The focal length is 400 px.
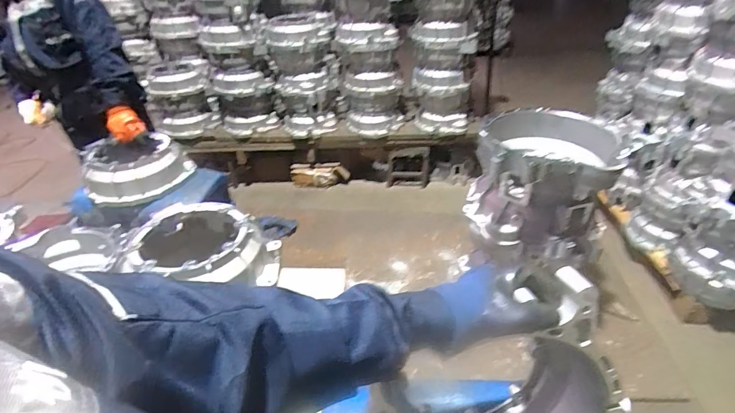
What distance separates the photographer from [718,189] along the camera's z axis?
4.310ft

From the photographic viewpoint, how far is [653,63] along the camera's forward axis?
62.98 inches

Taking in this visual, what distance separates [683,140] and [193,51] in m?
2.453

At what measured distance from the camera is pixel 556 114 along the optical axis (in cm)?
100.1

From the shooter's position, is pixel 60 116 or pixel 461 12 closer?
pixel 60 116

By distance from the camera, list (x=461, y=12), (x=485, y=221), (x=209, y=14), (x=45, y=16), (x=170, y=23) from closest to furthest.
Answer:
(x=485, y=221), (x=45, y=16), (x=461, y=12), (x=209, y=14), (x=170, y=23)

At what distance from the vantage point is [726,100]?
1314 millimetres

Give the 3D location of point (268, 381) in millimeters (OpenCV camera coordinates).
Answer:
(-78, 137, 312)

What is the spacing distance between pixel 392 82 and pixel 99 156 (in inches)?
55.43

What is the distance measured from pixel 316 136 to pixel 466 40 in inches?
39.32

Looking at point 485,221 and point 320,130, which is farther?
point 320,130

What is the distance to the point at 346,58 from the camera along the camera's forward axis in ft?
7.042

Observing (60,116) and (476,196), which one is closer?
(476,196)

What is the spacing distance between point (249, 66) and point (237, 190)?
0.827 m

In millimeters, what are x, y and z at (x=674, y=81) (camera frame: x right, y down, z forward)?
(1172, -479, 1520)

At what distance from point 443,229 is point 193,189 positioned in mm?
880

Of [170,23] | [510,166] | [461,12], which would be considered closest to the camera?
[510,166]

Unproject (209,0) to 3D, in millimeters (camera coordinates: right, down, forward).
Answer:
(-818, -1066, 2055)

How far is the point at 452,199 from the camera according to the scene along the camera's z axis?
2.234m

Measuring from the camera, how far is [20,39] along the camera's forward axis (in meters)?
1.278

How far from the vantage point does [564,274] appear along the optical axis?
0.465 metres

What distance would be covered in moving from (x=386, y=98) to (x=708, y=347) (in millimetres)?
1770

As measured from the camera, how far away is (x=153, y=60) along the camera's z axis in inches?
96.16
